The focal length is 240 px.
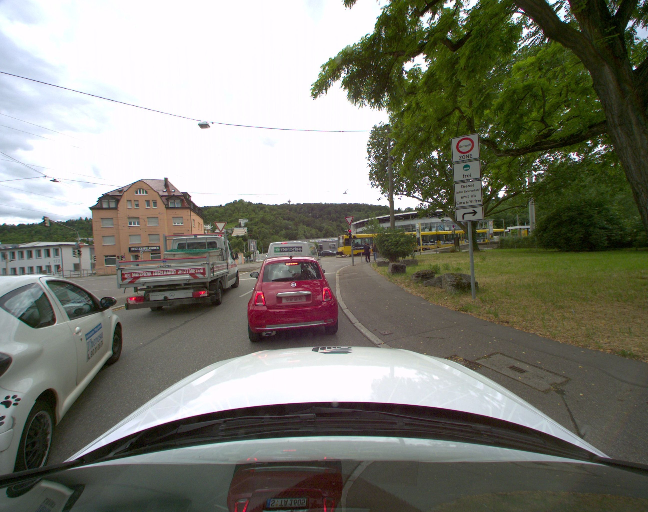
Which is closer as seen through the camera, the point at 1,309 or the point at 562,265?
the point at 1,309

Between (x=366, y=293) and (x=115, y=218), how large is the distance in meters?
54.0

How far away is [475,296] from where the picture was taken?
6.06 m

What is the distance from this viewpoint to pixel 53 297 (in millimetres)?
2250

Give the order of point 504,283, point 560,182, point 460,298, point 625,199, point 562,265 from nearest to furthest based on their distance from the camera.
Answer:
point 460,298 → point 504,283 → point 562,265 → point 560,182 → point 625,199

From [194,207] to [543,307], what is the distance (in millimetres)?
60290

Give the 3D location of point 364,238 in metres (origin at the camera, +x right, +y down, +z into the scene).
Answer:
(5.94, -2.63, 40.54)

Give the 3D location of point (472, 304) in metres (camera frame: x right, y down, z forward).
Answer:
(3.27, 1.11, 5.49)

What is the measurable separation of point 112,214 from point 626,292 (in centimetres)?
5983

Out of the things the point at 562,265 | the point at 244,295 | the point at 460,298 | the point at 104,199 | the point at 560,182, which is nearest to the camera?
the point at 460,298

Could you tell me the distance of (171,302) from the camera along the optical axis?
6.40m

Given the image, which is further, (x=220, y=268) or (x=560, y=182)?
(x=560, y=182)

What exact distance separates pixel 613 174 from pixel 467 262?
13.9m

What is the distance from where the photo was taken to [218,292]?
24.5ft

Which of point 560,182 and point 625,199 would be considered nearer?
point 560,182

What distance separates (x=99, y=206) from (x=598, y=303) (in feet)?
200

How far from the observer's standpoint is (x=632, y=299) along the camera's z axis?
4.79m

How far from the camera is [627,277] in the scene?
655 centimetres

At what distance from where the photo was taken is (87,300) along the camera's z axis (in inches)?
116

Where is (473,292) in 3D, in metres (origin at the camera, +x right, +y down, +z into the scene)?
(3.82, 0.99, 6.38)

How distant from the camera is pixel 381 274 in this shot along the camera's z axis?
12.0 metres

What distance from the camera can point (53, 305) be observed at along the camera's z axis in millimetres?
2212

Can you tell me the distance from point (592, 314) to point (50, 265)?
75.8 m
